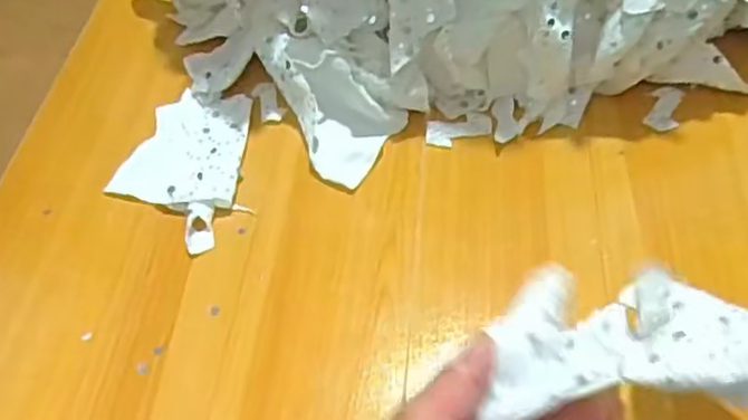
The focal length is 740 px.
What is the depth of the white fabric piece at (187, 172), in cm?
51.2
